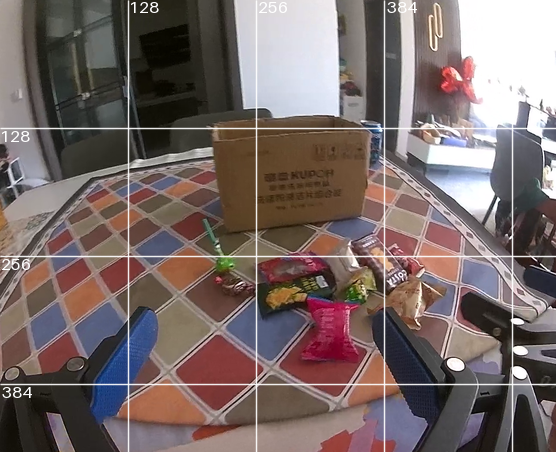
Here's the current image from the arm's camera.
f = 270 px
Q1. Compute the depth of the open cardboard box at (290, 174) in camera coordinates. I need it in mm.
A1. Somewhere near 370 millimeters.

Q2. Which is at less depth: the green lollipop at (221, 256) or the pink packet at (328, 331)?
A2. The pink packet is nearer.

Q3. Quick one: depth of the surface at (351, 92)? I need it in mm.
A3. Roughly 3390 millimeters from the viewpoint.

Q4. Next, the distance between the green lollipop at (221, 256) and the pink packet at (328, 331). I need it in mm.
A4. It's about 168 millimeters.

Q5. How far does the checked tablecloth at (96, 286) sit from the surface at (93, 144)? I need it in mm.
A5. That's roughly 827 millimeters.

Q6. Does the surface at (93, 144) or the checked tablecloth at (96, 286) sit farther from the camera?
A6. Probably the surface at (93, 144).

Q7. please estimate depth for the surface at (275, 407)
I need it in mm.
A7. That's 190 millimeters.

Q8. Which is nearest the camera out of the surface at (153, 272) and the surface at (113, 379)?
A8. The surface at (113, 379) is closest.

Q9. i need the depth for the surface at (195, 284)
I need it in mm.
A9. Depth: 326 millimeters.

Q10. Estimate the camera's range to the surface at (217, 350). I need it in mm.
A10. It's roughly 245 millimeters from the lens.

